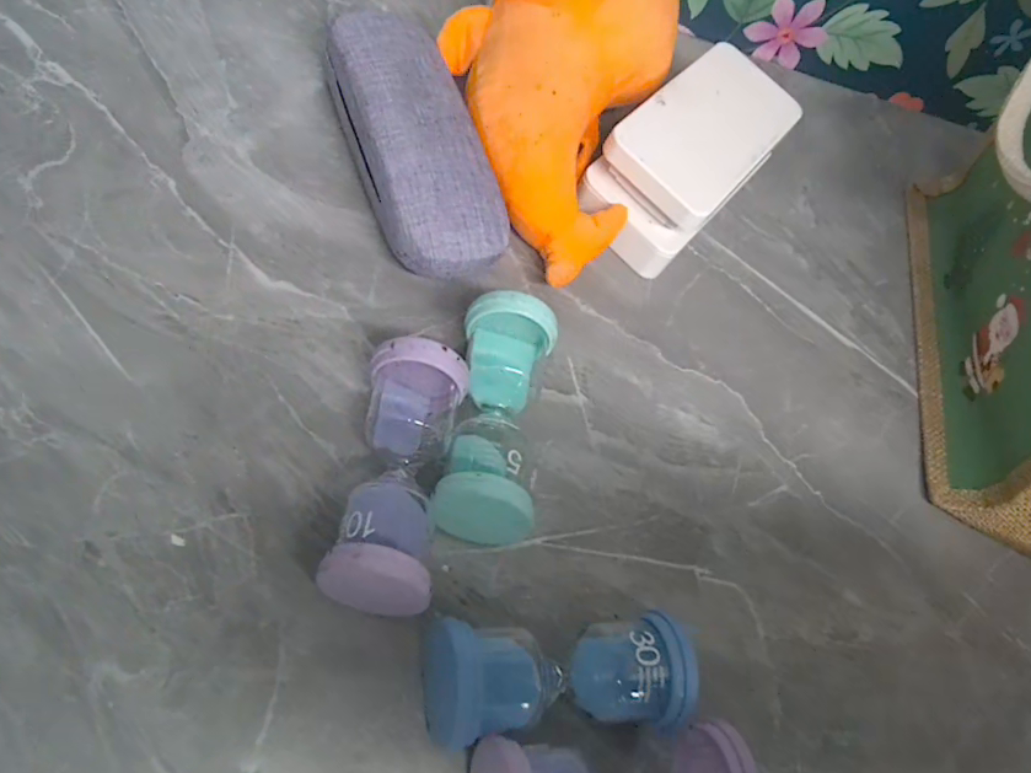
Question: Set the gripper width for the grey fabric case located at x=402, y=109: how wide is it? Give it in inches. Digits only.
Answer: 2.4

